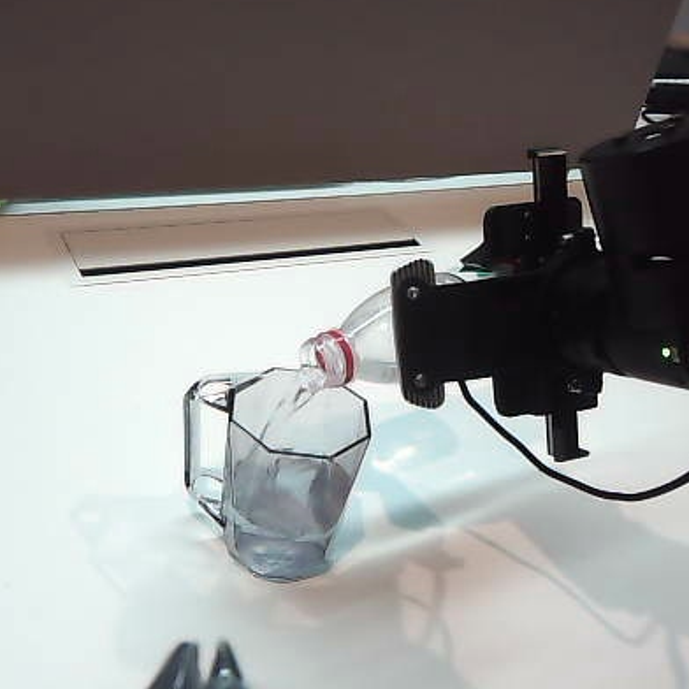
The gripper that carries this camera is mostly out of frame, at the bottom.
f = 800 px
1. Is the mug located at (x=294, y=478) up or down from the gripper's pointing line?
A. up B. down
B
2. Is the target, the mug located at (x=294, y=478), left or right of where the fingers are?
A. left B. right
B
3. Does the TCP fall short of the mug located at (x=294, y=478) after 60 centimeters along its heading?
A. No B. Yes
A
